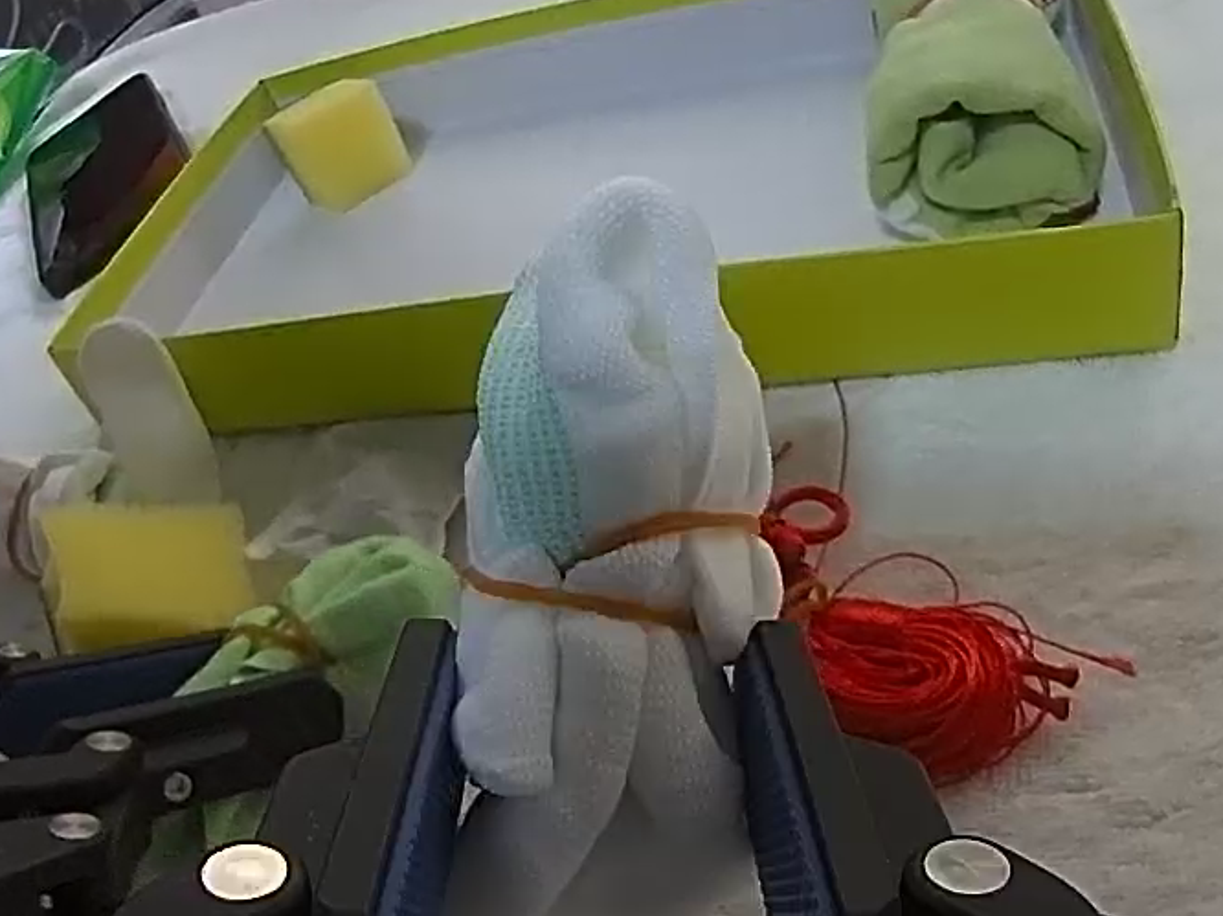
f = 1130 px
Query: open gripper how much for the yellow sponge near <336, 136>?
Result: 3.6 centimeters
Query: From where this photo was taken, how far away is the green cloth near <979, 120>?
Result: 22.8 centimeters
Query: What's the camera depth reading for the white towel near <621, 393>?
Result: 10.2 centimeters
